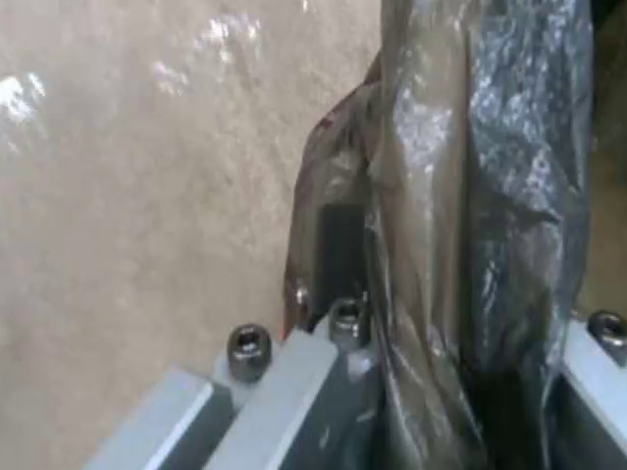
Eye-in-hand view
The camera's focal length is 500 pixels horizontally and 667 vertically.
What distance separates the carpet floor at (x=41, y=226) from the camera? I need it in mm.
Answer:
about 343 millimeters
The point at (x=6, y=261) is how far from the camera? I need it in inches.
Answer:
about 13.1 inches
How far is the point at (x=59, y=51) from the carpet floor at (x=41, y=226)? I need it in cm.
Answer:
about 10.0 centimeters
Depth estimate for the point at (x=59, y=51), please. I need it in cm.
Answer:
about 36.5 centimeters
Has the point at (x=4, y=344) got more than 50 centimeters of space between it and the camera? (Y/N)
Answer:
N
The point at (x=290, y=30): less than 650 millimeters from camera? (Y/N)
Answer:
Y
